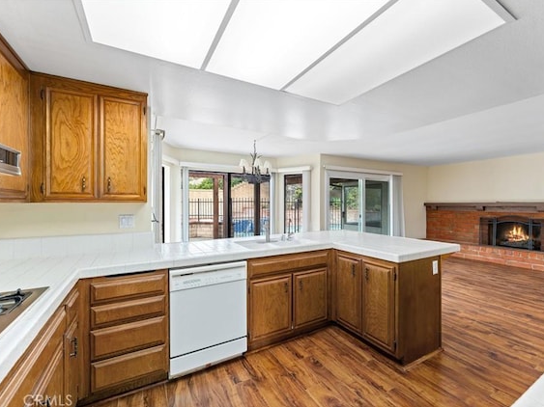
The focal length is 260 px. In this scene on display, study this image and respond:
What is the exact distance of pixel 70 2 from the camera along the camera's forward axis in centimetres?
122

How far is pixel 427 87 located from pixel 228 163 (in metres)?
4.10

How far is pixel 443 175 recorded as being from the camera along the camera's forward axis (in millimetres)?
6723

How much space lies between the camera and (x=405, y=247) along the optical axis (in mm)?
2290

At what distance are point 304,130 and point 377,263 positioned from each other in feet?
6.21

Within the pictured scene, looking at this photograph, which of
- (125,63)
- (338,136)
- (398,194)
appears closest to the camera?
(125,63)

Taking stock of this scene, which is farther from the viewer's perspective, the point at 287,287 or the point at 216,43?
the point at 287,287

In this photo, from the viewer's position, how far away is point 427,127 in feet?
11.1

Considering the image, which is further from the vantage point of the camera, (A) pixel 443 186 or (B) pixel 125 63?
(A) pixel 443 186

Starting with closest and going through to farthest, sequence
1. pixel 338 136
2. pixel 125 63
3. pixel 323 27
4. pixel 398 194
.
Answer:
1. pixel 323 27
2. pixel 125 63
3. pixel 338 136
4. pixel 398 194

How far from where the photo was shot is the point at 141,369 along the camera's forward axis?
6.09 feet

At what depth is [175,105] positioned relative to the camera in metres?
2.48

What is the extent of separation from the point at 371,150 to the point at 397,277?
3450mm

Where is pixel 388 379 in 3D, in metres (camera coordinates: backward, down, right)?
(-1.93, 1.32, 0.88)

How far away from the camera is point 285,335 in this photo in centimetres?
245

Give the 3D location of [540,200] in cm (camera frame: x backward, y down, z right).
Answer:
(-508, -7, 539)

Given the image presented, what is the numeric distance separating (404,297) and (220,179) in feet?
14.2

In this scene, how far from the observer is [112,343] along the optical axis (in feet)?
5.83

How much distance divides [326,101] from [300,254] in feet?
4.65

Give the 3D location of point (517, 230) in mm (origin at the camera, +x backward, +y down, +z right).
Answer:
(-5561, 583, 5380)

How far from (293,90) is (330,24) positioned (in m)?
0.78

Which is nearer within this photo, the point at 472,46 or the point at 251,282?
the point at 472,46

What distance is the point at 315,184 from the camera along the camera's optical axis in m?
5.46
